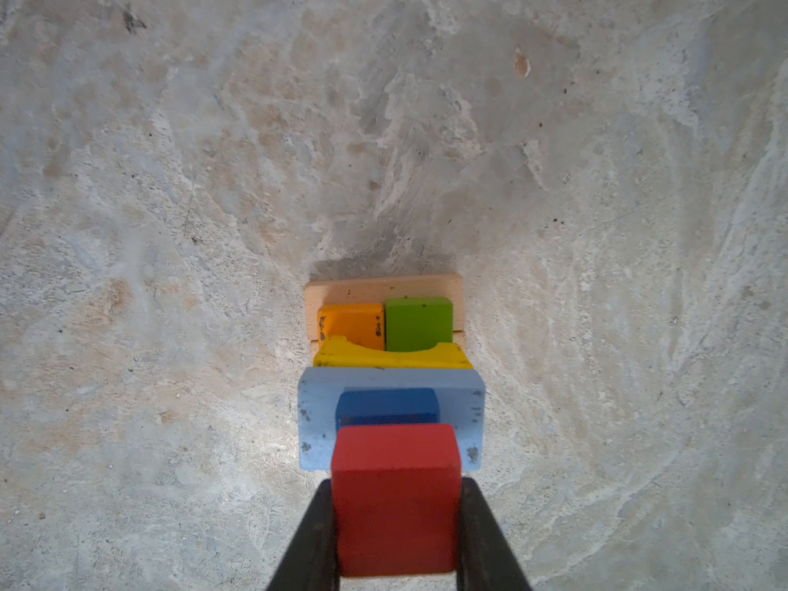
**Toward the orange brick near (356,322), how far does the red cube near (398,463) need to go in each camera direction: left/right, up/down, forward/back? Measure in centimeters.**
Left by 1.9 centimeters, then up by 2.5 centimeters, then forward by 7.2 centimeters

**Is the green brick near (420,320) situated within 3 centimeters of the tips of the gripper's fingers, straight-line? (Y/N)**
N

